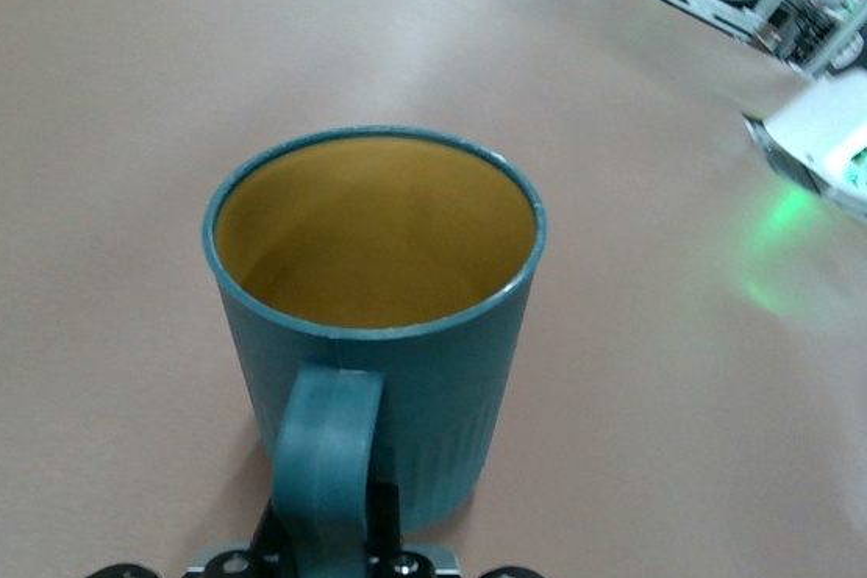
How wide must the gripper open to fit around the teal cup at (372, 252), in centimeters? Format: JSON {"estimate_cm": 6.8}
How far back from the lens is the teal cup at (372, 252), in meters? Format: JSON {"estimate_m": 0.185}
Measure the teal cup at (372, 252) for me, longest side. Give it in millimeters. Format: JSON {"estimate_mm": 116}
